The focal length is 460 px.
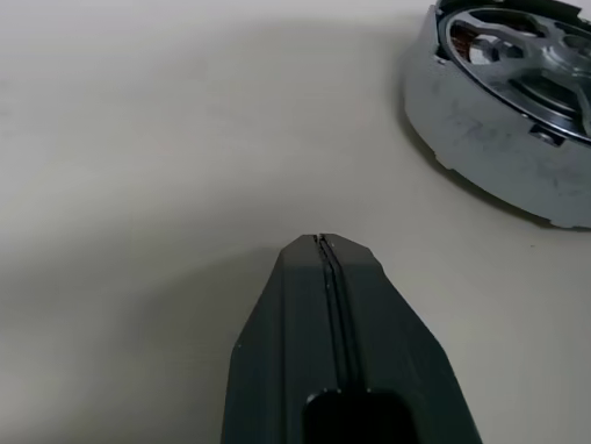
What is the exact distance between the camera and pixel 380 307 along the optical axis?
2.64 inches

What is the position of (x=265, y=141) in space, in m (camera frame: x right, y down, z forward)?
(-0.009, -0.023, 0.129)

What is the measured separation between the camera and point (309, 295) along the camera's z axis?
0.068 meters

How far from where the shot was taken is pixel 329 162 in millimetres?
129

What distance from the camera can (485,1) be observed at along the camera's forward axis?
6.21 inches

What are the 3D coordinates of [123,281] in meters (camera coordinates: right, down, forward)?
(-0.036, 0.012, 0.093)

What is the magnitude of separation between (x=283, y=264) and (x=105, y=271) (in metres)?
0.042

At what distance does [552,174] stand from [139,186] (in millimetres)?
104

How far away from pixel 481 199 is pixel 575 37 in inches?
2.78

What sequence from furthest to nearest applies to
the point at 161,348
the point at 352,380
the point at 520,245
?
1. the point at 520,245
2. the point at 161,348
3. the point at 352,380

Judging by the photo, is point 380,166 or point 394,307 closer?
point 394,307

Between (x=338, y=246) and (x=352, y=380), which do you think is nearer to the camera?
(x=352, y=380)

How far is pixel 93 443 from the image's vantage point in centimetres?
7.4

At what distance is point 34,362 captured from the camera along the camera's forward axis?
81 mm

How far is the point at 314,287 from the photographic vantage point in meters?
0.069

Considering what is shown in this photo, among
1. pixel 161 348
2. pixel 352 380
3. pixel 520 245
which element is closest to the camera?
pixel 352 380

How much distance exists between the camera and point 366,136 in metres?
0.139

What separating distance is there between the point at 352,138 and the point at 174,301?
0.074 meters

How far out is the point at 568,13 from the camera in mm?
159

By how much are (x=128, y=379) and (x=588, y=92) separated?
0.143 m

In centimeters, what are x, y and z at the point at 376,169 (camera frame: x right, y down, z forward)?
(2.3, -1.5, 13.1)

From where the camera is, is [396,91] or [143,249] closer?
[143,249]
